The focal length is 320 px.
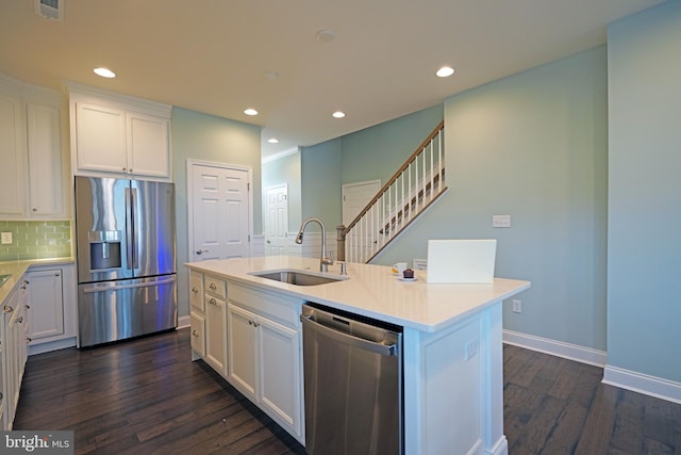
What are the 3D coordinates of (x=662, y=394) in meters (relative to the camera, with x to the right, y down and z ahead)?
(2.26, 1.17, 2.21)

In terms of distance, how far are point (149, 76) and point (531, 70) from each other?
3.76 m

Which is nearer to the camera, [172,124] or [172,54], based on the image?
[172,54]

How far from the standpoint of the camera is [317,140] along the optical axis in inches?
225

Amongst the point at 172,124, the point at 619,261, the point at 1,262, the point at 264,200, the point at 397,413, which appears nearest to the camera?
the point at 397,413

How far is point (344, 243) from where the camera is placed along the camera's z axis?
5270mm

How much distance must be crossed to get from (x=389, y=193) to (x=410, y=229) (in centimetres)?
77

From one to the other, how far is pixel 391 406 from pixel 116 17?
300cm

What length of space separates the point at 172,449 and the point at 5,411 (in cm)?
85

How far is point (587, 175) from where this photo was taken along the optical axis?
2.79 metres

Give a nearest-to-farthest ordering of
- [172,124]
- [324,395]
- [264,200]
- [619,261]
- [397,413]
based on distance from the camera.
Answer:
[397,413], [324,395], [619,261], [172,124], [264,200]

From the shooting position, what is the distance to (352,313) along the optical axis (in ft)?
4.75

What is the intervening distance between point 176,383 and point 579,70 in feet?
14.3

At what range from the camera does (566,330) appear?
2932mm

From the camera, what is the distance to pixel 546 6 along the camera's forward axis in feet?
7.23

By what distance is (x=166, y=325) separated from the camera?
3.70m

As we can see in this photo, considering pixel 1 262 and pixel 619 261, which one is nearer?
pixel 619 261

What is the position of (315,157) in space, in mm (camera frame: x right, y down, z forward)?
(-517, -1451, 6516)

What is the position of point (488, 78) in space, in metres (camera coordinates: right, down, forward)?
(1.54, -1.55, 3.28)

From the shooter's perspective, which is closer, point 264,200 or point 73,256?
point 73,256

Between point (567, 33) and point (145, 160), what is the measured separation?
4341 millimetres

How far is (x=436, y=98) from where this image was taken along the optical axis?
3754mm

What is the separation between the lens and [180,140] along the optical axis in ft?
13.1
